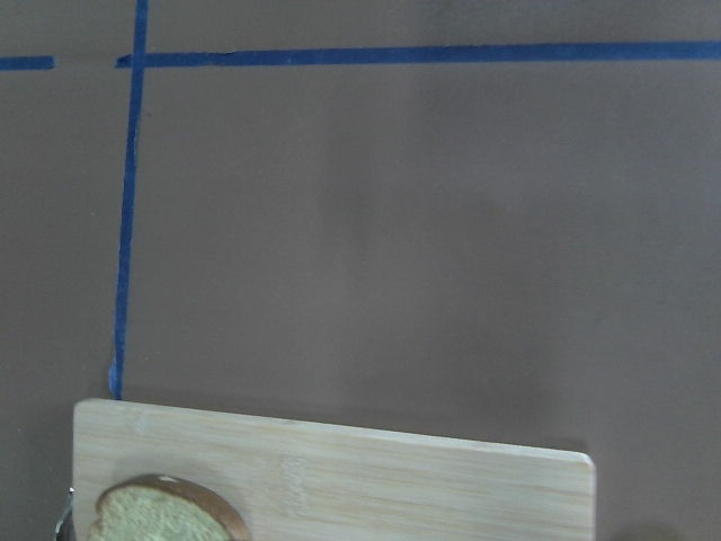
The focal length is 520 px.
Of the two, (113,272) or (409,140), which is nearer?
(409,140)

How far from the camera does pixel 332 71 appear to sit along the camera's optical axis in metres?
0.337

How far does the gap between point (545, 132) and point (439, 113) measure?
0.064 metres

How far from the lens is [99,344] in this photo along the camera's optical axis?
0.380 m

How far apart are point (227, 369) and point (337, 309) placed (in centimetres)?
8.9

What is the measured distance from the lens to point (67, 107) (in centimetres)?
38.6

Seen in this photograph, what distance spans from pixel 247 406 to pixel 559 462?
19.8cm

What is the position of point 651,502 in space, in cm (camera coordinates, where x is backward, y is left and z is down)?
(-29.4, -16.4, 13.2)

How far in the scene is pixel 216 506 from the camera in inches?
12.75

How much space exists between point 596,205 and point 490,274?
71 mm

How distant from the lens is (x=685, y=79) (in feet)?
0.946

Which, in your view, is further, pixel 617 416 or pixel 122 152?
pixel 122 152

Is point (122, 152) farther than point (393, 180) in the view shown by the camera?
Yes

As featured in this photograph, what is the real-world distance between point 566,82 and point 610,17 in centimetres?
4.3

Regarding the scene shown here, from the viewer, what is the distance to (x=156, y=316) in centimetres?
36.9

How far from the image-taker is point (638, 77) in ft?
0.965

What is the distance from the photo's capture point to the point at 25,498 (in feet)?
1.301

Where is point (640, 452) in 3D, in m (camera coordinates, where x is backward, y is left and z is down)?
(-0.295, -0.158, 0.104)

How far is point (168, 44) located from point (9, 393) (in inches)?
11.43

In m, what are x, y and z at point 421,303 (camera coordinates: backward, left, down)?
(-0.325, -0.037, 0.022)

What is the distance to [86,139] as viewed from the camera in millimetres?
382
